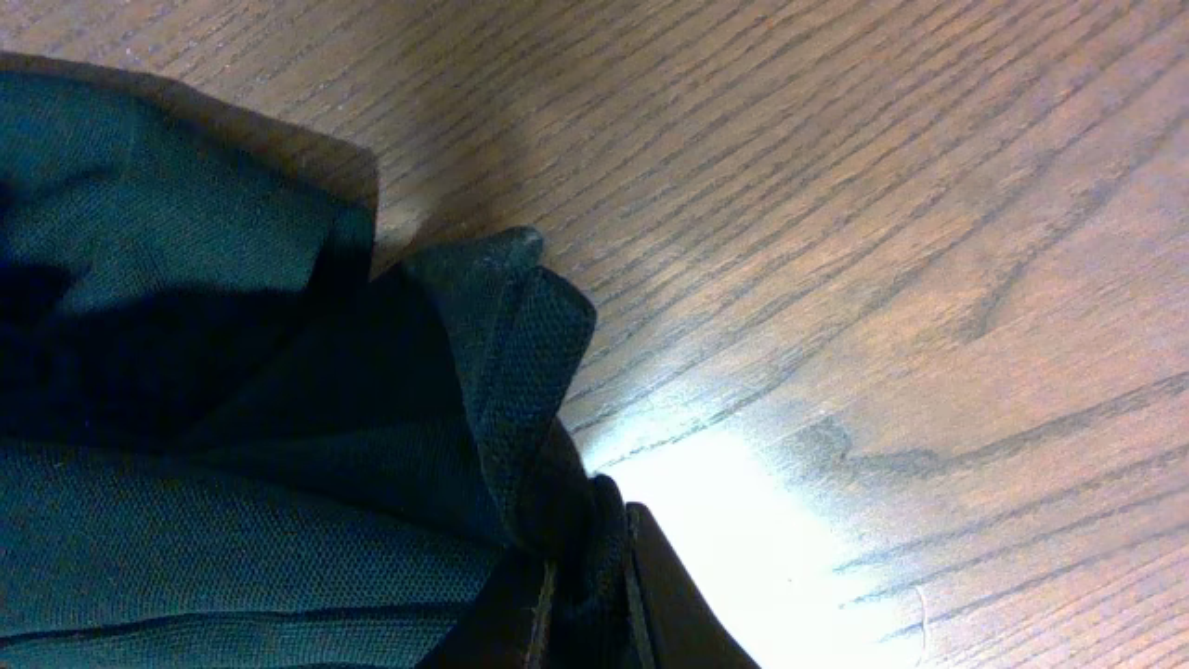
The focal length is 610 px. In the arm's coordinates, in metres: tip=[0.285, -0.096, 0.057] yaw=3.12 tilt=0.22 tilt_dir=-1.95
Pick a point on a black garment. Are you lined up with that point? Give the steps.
Black garment: at (290, 456)
Spot straight below the gripper: (569, 404)
Gap right in the picture: about -0.065 m
Gap up in the picture: about -0.003 m
Picture right, in the arm's axes = (cos(yaw), sin(yaw)) = (cos(3.12), sin(3.12)) = (-1.000, 0.022)
Picture up, in the arm's axes = (-sin(yaw), cos(yaw)) = (-0.022, -1.000)
Move = gap right * picture right + gap up * picture up = -0.065 * (-1.000, 0.022) + (-0.003) * (-0.022, -1.000) = (0.065, 0.002) m
Goal = tip + move = (0.285, -0.096) + (0.065, 0.002) = (0.350, -0.094) m
Distance to move = sqrt(0.065^2 + 0.002^2) = 0.065 m
Lined up (within 0.02 m)? 0.065 >= 0.02, so no
